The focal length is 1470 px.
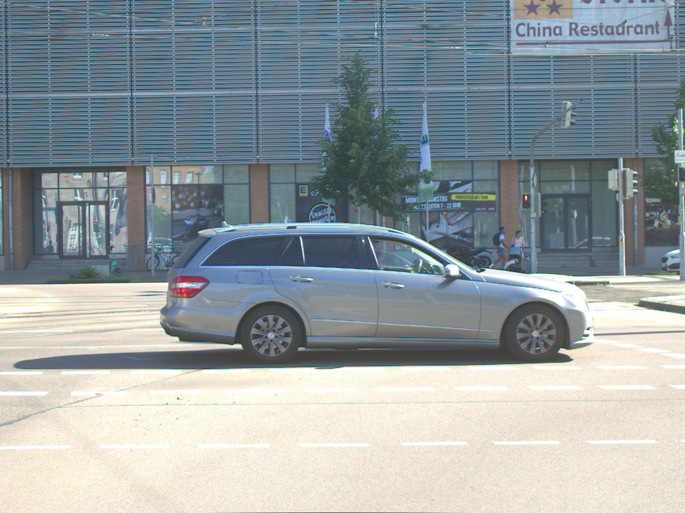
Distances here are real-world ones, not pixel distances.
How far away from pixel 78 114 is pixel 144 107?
2899 millimetres

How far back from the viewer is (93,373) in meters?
14.8

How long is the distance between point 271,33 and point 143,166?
312 inches

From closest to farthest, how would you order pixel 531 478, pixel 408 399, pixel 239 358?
1. pixel 531 478
2. pixel 408 399
3. pixel 239 358

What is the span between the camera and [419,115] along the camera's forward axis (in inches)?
2454

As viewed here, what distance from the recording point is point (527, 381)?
14.3 meters

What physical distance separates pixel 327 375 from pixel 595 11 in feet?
164

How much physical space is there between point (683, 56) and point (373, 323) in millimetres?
49263

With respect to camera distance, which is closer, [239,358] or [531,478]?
[531,478]

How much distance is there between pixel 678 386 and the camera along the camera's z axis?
1411 centimetres

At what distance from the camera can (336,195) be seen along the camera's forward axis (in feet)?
178

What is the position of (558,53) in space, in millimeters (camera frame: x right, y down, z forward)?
(9155, -8531, 62150)

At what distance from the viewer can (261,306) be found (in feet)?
52.1

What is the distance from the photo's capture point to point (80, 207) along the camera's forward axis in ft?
215

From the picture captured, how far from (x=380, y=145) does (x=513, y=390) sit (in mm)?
40737

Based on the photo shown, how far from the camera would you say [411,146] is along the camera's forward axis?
52912 mm

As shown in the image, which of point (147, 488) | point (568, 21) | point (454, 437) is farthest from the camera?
point (568, 21)

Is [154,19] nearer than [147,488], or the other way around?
[147,488]

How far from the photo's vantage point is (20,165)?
6335cm

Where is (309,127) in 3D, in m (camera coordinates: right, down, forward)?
(-1.41, -5.46, 62.51)

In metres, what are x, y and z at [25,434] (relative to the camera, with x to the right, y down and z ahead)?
(-2.32, 1.30, 10.72)

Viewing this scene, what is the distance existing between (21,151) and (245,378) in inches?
1981

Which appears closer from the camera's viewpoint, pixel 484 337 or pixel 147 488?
pixel 147 488
